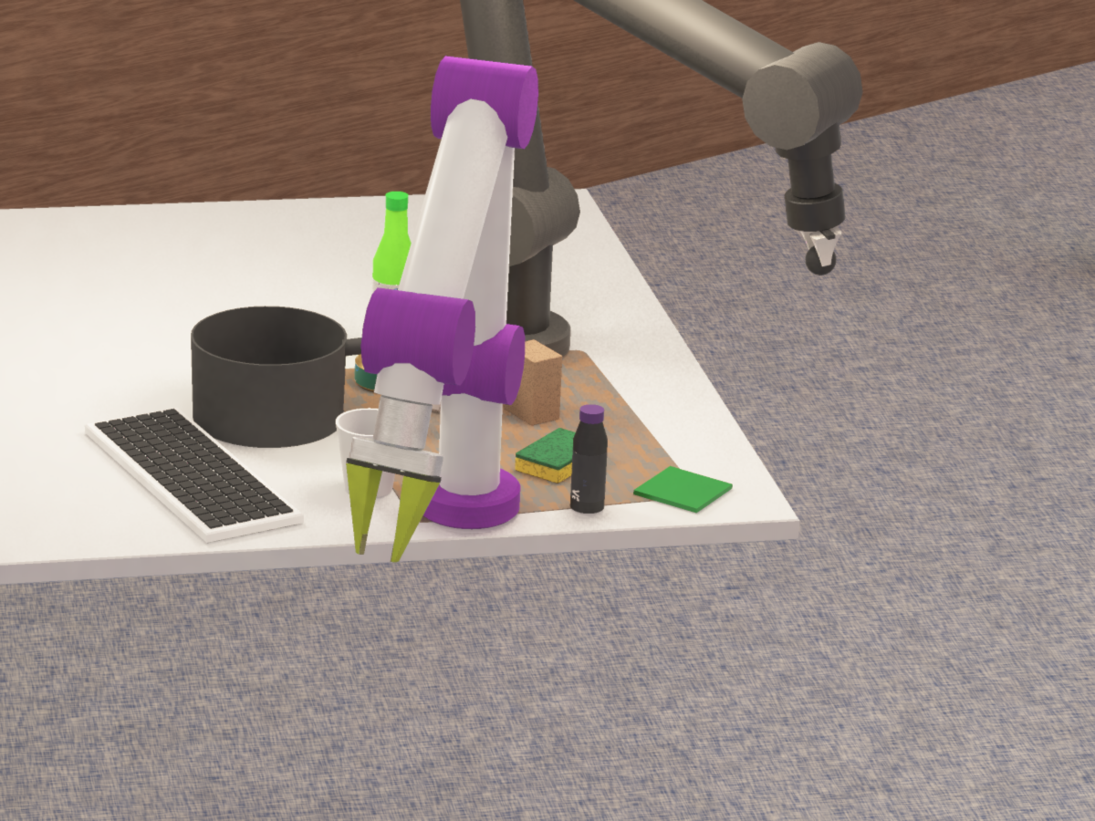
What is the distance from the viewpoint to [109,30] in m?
7.103

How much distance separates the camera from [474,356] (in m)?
4.285

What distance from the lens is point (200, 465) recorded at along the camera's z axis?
445.9cm

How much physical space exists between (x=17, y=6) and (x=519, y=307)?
2423 mm

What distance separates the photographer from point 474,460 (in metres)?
4.347

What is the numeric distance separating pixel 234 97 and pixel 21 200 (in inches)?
20.72

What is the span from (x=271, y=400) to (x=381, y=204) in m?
0.911

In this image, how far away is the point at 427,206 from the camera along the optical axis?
4080 mm

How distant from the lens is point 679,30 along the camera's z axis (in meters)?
4.526

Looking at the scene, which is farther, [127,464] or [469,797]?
[469,797]

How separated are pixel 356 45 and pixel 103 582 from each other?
1748mm

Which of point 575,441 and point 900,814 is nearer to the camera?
point 575,441

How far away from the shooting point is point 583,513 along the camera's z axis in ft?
14.481

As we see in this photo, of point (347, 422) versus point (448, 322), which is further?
point (347, 422)

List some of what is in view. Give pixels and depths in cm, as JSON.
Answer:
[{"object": "box", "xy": [538, 386], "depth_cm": 463.4}, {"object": "keyboard", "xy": [193, 474], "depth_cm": 443.3}]

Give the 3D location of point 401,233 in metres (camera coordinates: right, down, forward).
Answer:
(-0.194, -0.234, 4.760)

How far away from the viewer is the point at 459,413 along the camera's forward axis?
4326 millimetres

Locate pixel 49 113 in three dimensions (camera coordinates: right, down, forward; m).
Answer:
(-0.980, -0.585, 7.077)
